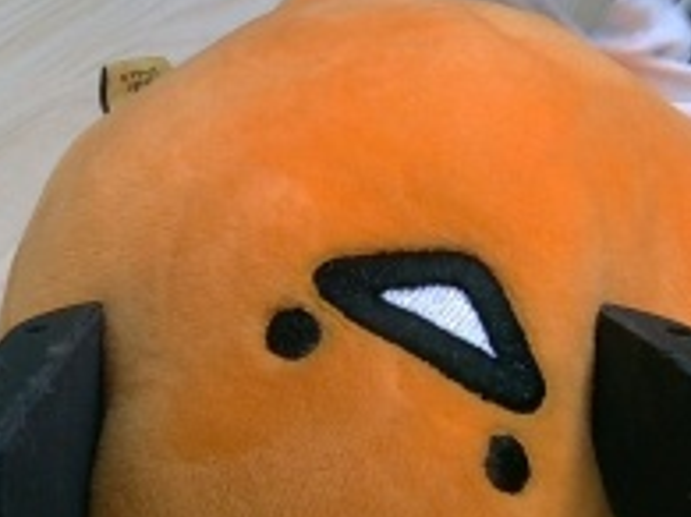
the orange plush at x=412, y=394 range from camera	0.083 m
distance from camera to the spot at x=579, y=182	0.094 m
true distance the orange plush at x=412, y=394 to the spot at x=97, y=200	0.043 m
